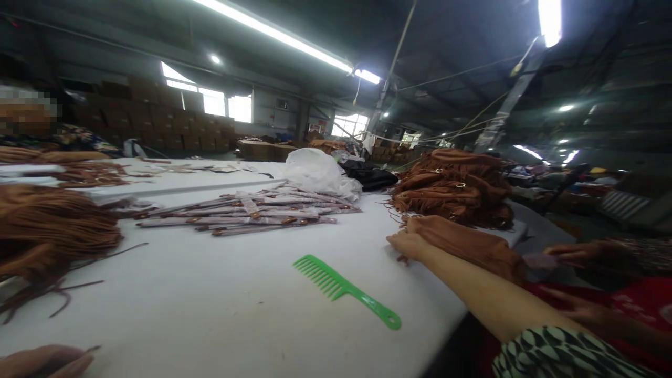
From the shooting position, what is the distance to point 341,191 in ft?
2.72

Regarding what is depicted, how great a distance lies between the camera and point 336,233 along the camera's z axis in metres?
0.57

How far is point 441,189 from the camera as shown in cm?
81.9

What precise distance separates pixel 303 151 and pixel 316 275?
645 mm

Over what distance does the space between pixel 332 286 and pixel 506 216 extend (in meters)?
0.93

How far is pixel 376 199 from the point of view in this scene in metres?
0.96

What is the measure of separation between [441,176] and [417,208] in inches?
10.42

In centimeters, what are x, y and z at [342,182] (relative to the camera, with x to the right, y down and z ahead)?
(7.2, -4.9, 84.6)

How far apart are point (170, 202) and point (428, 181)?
1130 millimetres

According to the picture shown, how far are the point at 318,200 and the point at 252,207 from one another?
0.28m

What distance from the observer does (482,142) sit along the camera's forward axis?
1062mm

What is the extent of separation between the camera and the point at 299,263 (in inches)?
15.91

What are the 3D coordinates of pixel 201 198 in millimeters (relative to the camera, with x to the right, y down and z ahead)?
(-480, 46, 630)

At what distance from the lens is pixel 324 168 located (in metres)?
0.78

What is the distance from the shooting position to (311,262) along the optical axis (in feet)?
1.33

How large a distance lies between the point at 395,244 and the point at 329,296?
231mm

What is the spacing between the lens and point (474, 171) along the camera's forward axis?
32.33 inches

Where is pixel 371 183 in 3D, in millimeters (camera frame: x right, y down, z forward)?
(284, -55, 1097)
